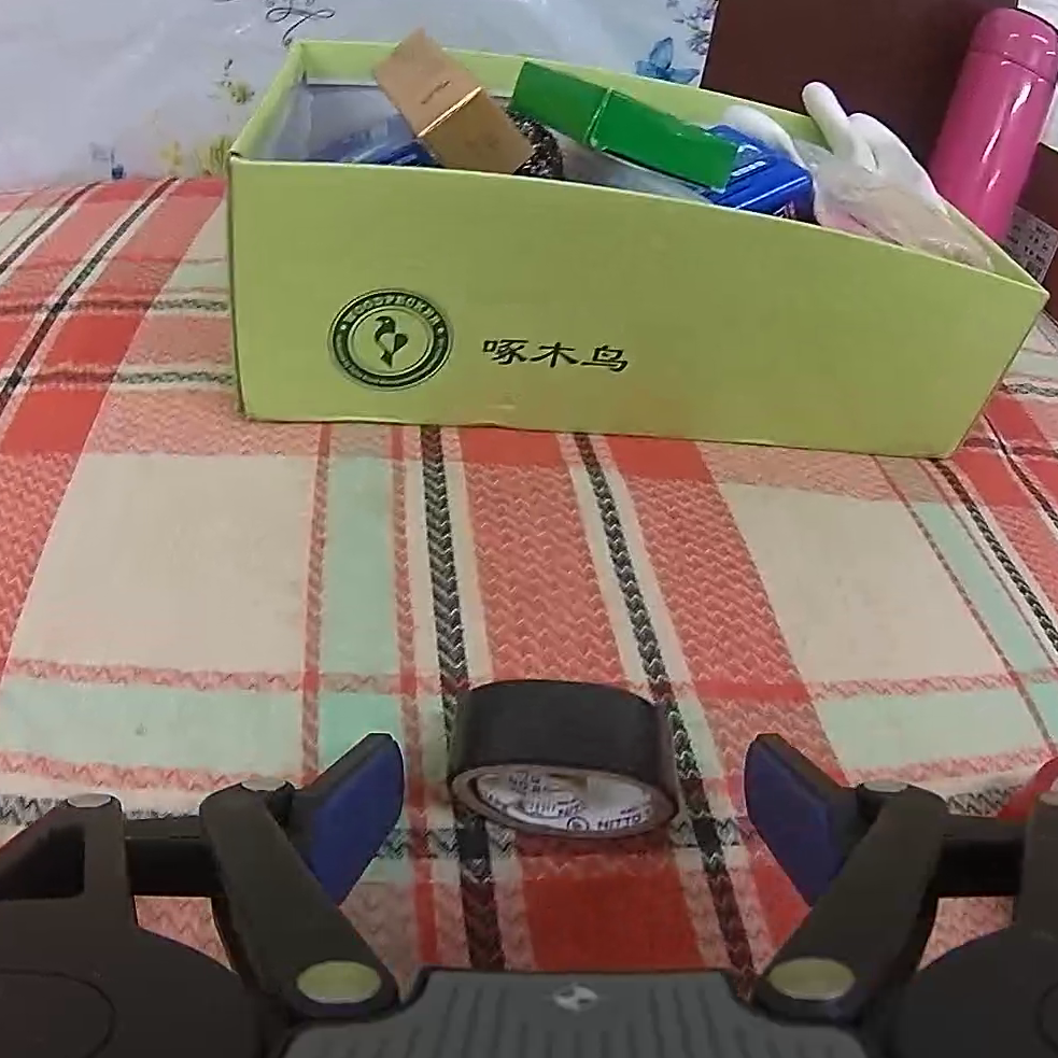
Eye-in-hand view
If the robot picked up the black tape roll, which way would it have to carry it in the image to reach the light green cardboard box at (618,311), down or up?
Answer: Up.
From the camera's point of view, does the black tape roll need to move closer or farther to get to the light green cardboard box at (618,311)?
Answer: Farther.
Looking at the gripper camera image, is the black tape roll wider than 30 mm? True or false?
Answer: True.
